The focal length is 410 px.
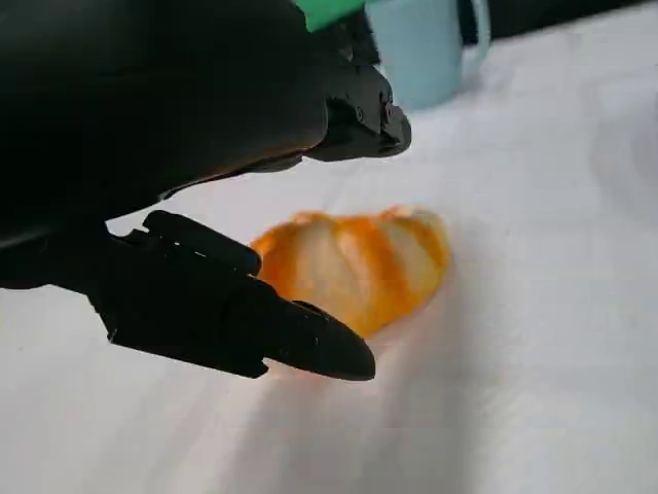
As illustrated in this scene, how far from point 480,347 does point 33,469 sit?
9.31 inches

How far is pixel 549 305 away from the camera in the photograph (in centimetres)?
18.8

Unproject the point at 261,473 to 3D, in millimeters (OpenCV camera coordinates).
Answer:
(-30, 92, 163)

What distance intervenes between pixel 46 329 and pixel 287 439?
0.27m

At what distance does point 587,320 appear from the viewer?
176 millimetres

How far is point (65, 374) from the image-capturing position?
269 millimetres

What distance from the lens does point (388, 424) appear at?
6.43 inches

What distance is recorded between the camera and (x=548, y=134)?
0.31 m

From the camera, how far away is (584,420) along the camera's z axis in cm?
14.4

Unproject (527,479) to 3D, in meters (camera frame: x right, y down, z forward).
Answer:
(0.064, 0.077, 0.133)

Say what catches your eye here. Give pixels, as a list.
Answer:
- bread (355,263)
- mug (423,47)

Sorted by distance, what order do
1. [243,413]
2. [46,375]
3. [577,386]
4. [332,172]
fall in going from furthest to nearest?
[332,172], [46,375], [243,413], [577,386]

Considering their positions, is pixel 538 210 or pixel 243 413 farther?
pixel 538 210

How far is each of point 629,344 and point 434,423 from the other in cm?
8.6

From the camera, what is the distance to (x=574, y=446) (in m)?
0.14

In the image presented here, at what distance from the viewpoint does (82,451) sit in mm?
208

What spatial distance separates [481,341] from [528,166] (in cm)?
16.1

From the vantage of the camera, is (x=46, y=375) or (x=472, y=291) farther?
(x=46, y=375)
